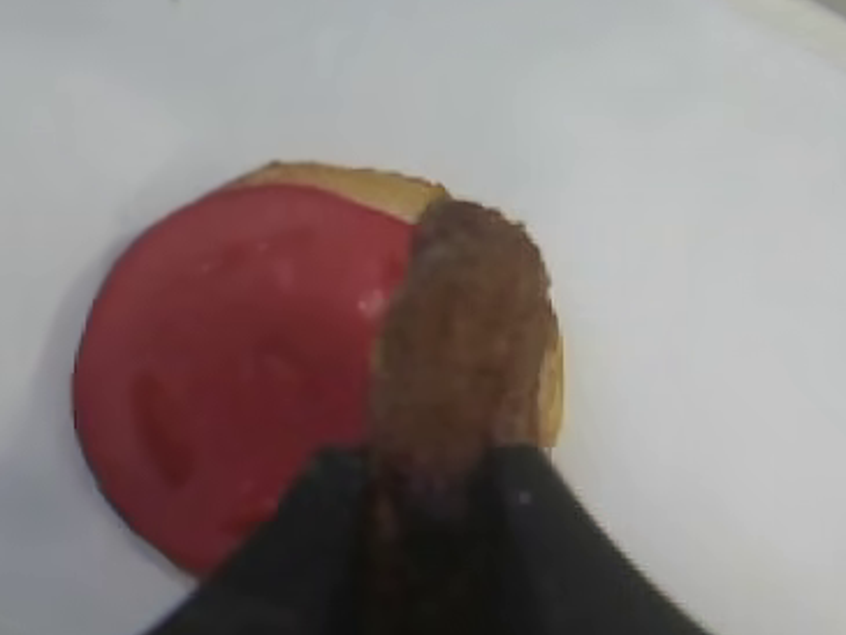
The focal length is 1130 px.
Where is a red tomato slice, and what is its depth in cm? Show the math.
Pixel: (232, 374)
Endpoints: (162, 552), (299, 163)
Apparent size = √((299 − 162)² + (552 − 163)²) = 412 px
Real size ≈ 8.3 cm
Depth = focal length × real size / apparent size = 1130 × 8.3 / 412 = 22.8 cm
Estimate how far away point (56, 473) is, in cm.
24.3
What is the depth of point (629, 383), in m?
0.257
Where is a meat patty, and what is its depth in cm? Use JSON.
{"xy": [460, 323], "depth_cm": 12.1}
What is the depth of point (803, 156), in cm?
26.8
